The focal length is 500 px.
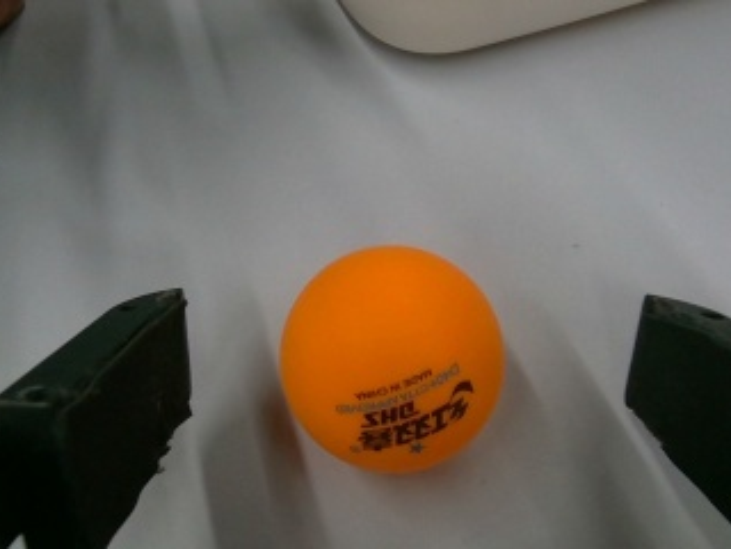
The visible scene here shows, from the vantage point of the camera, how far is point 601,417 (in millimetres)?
106

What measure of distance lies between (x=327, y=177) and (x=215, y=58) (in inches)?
2.61

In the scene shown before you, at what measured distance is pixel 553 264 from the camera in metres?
0.125

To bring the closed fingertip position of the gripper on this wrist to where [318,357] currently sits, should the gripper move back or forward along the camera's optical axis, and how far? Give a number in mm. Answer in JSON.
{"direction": "back", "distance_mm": 35}

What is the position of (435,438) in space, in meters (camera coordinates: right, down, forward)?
(0.011, 0.025, 0.077)

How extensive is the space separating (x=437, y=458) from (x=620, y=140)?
112mm

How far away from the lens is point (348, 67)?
163 millimetres

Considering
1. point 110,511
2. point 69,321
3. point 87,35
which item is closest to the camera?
point 110,511

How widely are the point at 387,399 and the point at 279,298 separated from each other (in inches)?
2.21

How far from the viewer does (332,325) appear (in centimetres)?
7.9

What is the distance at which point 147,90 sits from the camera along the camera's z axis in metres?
0.161

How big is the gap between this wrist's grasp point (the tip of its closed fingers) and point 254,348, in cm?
3.5

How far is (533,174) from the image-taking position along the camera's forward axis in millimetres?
139

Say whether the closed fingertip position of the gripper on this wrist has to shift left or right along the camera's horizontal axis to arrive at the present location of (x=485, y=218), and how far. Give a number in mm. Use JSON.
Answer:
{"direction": "right", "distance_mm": 25}

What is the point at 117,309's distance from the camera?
7.5 cm

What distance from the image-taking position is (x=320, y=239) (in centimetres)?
13.1

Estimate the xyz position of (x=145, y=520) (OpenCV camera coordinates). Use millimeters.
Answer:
(-45, 50, 99)

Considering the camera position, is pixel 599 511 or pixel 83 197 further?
pixel 83 197

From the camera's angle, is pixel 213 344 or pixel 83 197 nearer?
pixel 213 344

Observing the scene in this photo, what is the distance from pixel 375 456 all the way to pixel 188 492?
0.048 meters

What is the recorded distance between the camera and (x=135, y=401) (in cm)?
6.5

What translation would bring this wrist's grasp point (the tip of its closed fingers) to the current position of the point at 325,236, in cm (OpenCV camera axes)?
(-1.8, -1.6, 1.9)

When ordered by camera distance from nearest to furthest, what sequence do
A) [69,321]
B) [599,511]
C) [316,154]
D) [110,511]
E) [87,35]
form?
[110,511] → [599,511] → [69,321] → [316,154] → [87,35]

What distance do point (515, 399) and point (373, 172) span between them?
7.2cm

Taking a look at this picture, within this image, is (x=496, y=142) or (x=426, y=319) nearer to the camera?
(x=426, y=319)

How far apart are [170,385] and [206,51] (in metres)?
0.135

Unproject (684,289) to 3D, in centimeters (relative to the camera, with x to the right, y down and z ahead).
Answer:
(7.7, 0.4, 12.0)
